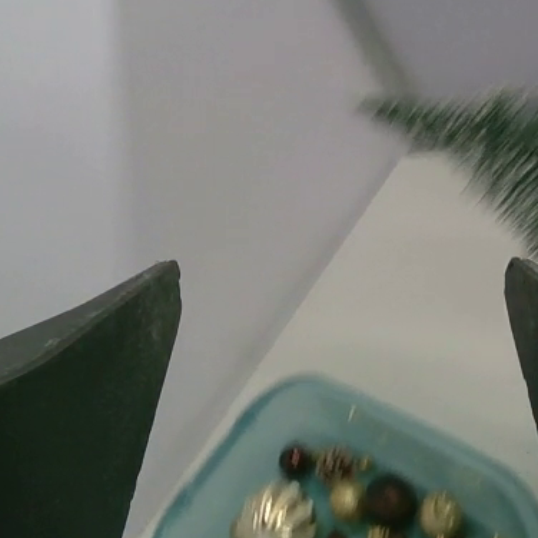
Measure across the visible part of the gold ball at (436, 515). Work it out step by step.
Physical size ≈ 3.6 cm
Opposite edges: (419, 515), (462, 515)
Size in the image = 462 − 419 = 43 px
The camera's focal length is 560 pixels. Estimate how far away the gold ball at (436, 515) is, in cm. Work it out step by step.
Depth = focal length × physical size / size in the image = 560 × 3.6 / 43 = 46.9 cm
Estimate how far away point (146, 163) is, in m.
0.716
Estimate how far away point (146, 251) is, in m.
0.712
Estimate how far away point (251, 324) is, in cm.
82.3
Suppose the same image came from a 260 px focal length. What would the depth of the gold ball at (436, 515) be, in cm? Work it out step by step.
Depth = focal length × physical size / size in the image = 260 × 3.6 / 43 = 21.8 cm
